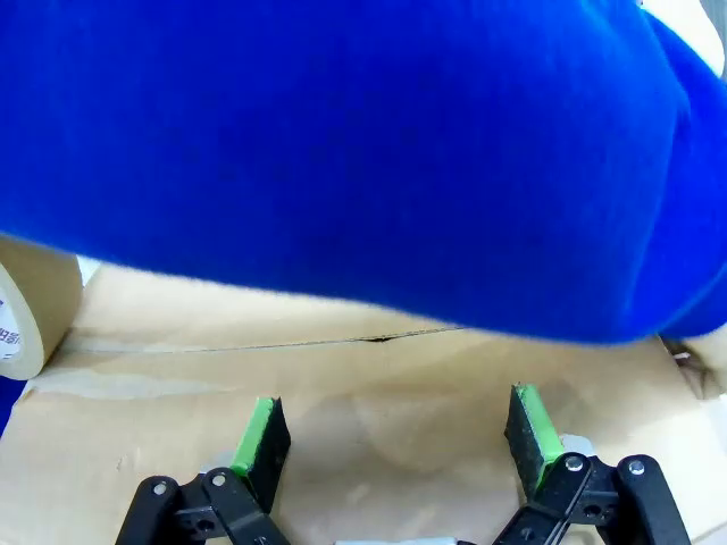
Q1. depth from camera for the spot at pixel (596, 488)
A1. 8 centimeters

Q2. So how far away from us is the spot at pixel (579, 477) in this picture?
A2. 8 centimeters

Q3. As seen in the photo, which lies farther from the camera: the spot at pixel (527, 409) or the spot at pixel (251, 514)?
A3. the spot at pixel (527, 409)

